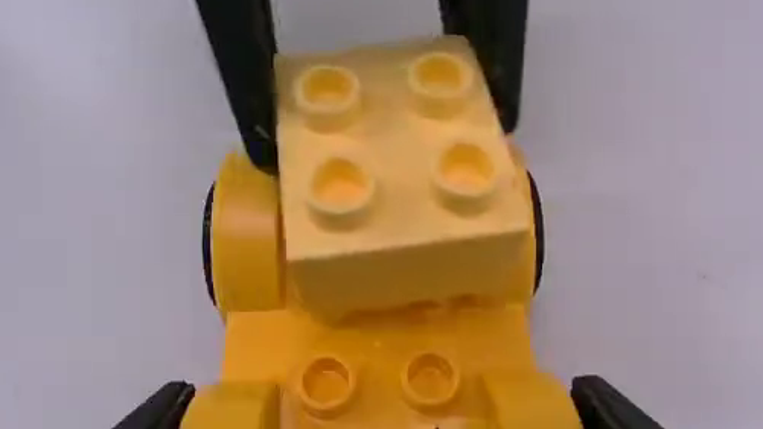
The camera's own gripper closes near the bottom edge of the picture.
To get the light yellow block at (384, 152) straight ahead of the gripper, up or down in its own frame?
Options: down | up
up
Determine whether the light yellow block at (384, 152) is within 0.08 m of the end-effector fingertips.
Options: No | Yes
Yes
